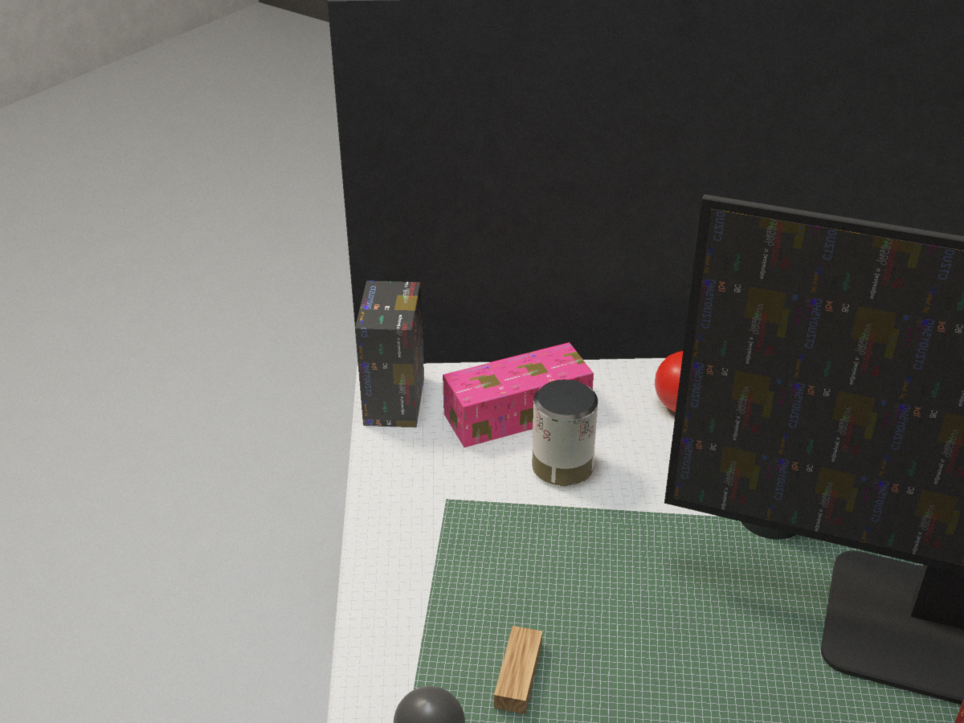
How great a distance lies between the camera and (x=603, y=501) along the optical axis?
4.473ft

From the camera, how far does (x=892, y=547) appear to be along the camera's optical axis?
115.3cm

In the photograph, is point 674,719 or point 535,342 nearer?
point 674,719

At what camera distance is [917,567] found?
49.78 inches

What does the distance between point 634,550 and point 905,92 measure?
2.264 feet

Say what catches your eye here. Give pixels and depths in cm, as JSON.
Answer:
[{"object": "can", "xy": [564, 432], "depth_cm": 132.8}]

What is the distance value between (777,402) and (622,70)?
54.5 centimetres

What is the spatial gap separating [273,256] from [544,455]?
2.276 meters

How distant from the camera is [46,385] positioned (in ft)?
9.824

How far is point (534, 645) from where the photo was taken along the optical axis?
1.168 metres

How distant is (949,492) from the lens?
1092 millimetres

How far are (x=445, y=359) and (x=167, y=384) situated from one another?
4.876 feet

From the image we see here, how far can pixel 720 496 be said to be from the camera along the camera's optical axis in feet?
3.907

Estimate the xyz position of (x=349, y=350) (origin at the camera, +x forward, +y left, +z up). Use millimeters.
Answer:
(3109, 354, 29)

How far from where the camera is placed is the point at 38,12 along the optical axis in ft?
14.122

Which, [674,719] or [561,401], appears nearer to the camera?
[674,719]

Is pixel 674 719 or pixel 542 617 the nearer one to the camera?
pixel 674 719

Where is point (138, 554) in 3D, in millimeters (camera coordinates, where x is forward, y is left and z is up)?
(2520, 741, -417)
